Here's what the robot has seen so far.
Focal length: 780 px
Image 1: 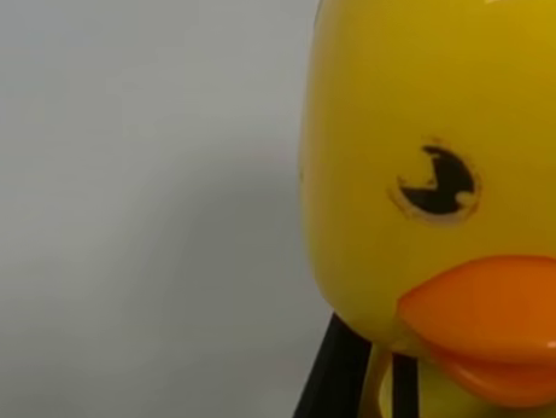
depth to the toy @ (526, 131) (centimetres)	7.3
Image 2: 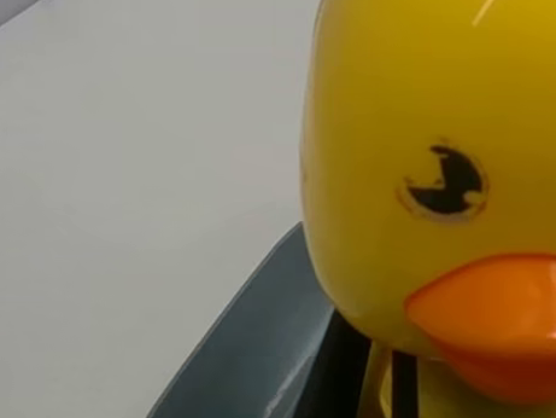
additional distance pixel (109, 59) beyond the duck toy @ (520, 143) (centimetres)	24.8
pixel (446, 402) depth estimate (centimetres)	10.8
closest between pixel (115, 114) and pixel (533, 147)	pixel (533, 147)
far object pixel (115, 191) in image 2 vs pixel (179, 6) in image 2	pixel (179, 6) in image 2
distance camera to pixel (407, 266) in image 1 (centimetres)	8.3
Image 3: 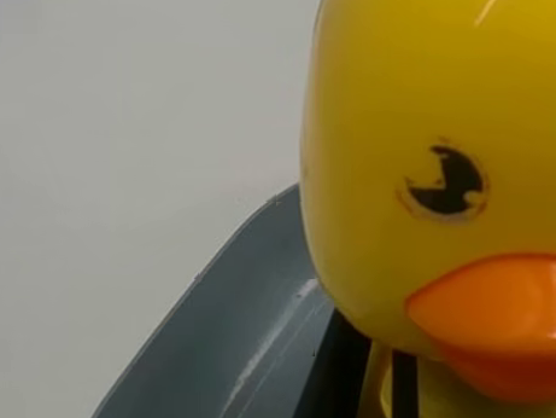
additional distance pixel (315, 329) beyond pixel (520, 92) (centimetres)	12.5
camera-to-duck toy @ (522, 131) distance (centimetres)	7.2
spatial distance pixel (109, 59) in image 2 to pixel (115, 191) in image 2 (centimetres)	7.4
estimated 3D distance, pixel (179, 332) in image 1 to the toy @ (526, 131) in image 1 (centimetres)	12.5
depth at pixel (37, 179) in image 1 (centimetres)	21.3
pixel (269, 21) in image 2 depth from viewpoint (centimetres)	31.5
